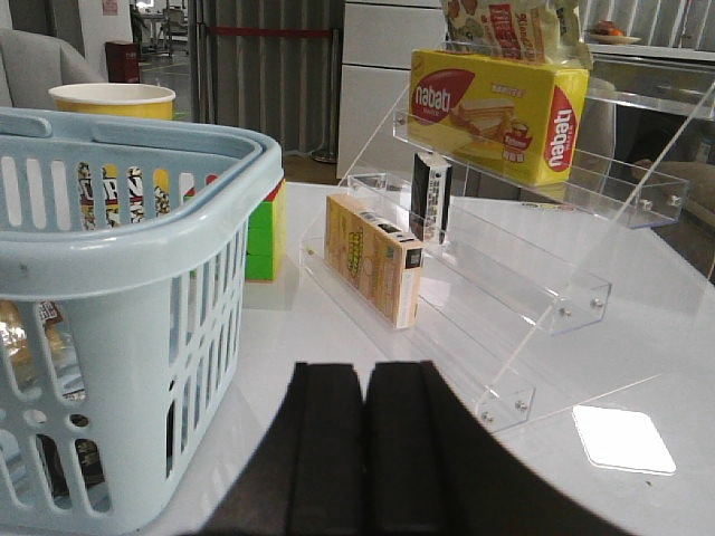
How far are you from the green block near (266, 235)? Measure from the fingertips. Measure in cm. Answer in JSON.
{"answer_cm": 45.0}
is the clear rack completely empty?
no, there are a few boxes sitting on it.
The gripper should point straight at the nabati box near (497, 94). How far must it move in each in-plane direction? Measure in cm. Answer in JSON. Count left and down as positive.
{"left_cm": -11.5, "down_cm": -3.4}
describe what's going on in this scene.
a dark gripper reaches over a white table that has a clear tiered rack holding a few boxes. a pale plastic basket with packaged items inside stands on the left. behind the table there are some cabinets and a grey chair.
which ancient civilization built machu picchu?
the inca
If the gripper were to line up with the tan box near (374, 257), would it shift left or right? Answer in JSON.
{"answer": "right"}
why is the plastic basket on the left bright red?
it isn't red, the basket is a pale blue-grey.
